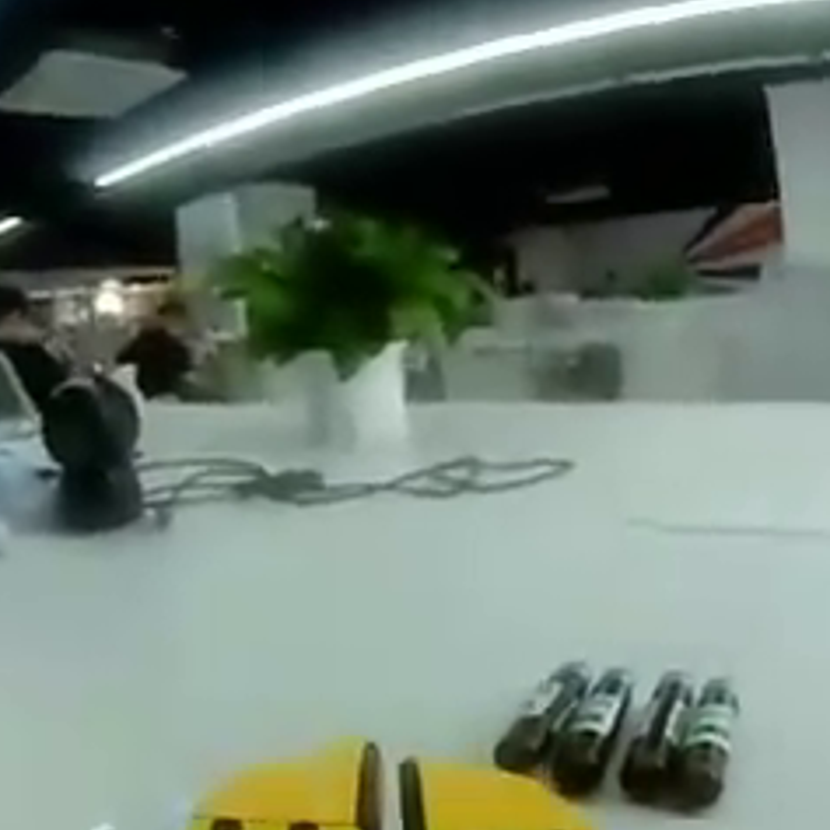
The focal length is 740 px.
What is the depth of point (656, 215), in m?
5.242
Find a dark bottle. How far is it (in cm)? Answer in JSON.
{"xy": [527, 740], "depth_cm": 24.5}
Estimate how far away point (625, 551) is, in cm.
48.4
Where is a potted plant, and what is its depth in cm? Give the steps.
Pixel: (348, 285)
Endpoints: (289, 366), (451, 250)
Apparent size = √((451 - 289)² + (366 - 250)²) = 199 px
Actual size ≈ 26.4 cm
Distance from the camera = focal length · actual size / apparent size = 740 · 26.4 / 199 = 98.2 cm
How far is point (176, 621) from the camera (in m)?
0.418
